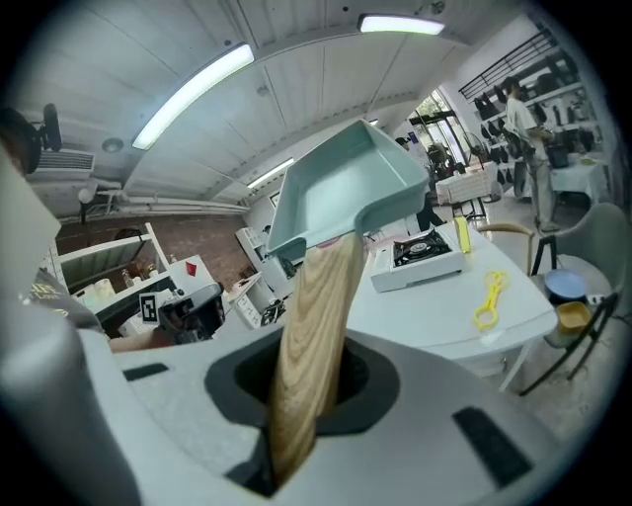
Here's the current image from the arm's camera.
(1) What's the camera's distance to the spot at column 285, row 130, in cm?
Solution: about 244.5 centimeters
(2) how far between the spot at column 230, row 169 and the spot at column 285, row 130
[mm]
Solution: about 1415 millimeters
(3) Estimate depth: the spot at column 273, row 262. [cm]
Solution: about 426.9 centimeters
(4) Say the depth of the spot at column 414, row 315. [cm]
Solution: about 38.7 centimeters
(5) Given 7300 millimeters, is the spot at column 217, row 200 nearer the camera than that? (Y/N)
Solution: Y
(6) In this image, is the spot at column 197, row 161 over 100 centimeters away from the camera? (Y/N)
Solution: Y
